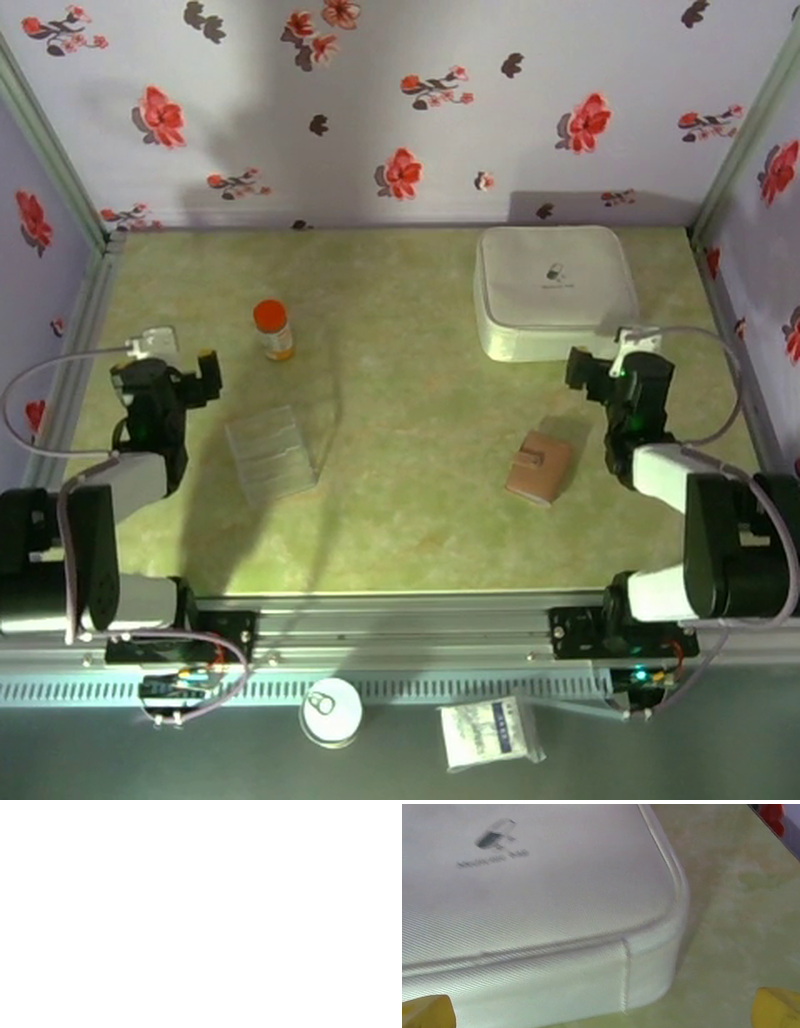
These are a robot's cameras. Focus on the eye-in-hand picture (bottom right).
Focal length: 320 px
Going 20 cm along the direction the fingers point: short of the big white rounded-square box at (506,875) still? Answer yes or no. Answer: no
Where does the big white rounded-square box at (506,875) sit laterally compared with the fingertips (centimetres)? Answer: 6 left
